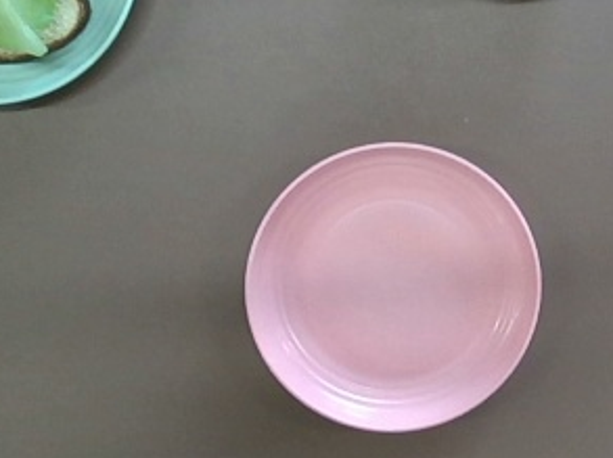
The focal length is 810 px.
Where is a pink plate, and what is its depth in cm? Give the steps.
Pixel: (394, 272)
Edges: (290, 390), (495, 185)
Size in the image = sqrt((495 - 290)**2 + (390 - 185)**2) = 290 px
True size ~ 19.7 cm
Distance from the camera = focal length * true size / size in the image = 810 * 19.7 / 290 = 55.0 cm
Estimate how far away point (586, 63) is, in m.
0.56
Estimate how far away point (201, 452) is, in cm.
57.5
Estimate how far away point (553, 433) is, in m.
0.59
